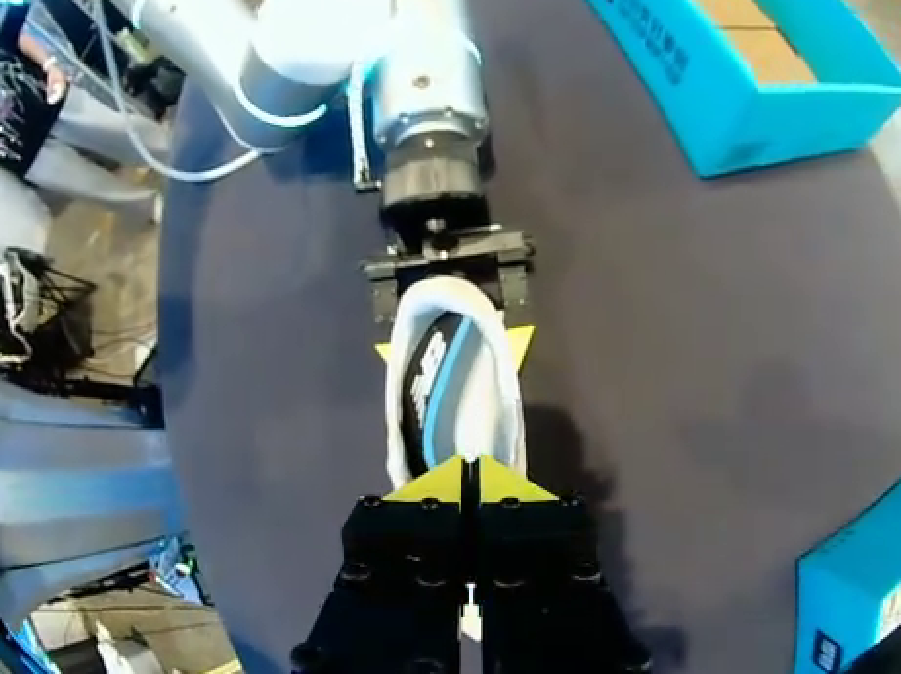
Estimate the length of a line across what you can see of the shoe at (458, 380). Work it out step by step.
True span ≈ 8.7 cm
Endpoints: (386, 384), (517, 377)
Span in pixels = √((517 − 386)² + (384 − 377)²) = 131 px
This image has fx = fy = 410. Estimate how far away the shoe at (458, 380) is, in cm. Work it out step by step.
Depth = focal length × true span ÷ span in pixels = 410 × 8.7 ÷ 131 = 27.2 cm
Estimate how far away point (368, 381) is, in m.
0.356
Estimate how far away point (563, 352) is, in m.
0.339
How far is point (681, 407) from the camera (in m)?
0.315
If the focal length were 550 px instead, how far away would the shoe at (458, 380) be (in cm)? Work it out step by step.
Depth = focal length × true span ÷ span in pixels = 550 × 8.7 ÷ 131 = 36.5 cm
